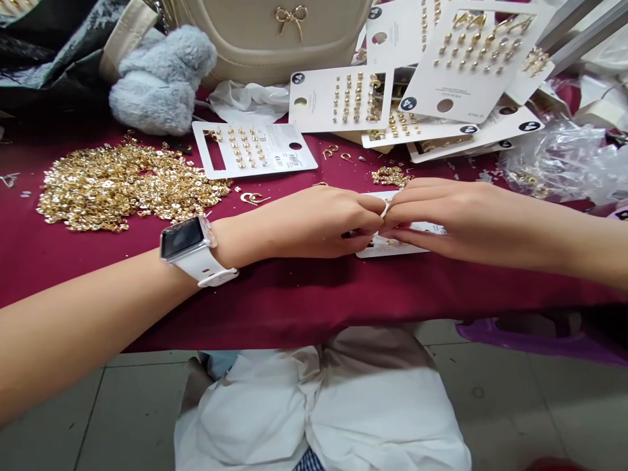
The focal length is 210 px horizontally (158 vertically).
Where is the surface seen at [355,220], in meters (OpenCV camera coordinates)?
(0.025, -0.013, 0.128)

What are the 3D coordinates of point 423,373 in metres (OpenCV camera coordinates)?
(0.140, 0.234, 0.273)

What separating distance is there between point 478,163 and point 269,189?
27.0 centimetres

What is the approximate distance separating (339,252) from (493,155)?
302 mm

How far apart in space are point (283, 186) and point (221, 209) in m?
0.066

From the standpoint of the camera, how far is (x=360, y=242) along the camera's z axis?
6.58 inches

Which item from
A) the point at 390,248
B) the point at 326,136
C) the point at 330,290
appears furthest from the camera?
the point at 326,136

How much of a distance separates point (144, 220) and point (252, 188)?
0.097m

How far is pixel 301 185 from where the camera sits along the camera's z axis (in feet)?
0.674

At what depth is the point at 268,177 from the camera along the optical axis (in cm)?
20.1

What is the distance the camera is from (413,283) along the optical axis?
188mm

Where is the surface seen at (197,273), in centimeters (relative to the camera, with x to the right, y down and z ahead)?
(-6.4, 2.7, 10.9)

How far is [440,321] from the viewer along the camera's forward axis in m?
0.946

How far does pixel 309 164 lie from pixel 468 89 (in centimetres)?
17.1

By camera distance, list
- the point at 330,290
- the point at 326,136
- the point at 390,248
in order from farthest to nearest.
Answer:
1. the point at 326,136
2. the point at 390,248
3. the point at 330,290

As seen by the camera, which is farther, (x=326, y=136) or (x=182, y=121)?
(x=326, y=136)

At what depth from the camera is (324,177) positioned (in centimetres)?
21.9

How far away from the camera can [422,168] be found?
251 millimetres

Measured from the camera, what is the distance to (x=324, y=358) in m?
0.291

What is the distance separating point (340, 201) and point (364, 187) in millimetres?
111

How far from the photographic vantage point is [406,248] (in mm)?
192

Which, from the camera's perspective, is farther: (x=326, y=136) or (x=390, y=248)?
(x=326, y=136)
